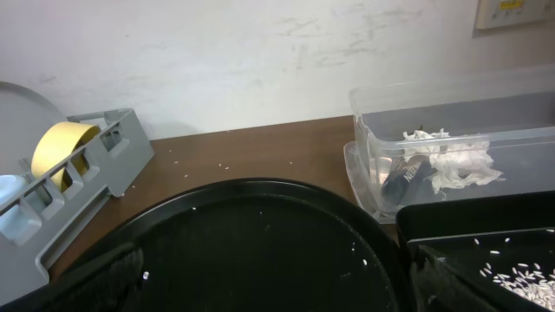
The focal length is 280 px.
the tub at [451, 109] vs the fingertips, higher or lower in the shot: higher
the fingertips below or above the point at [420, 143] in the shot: below
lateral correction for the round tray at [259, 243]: left
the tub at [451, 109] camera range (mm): 430
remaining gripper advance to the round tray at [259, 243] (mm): 180
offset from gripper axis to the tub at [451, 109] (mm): right 269 / down 44
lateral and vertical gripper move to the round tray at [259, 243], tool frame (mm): left 19 / down 155
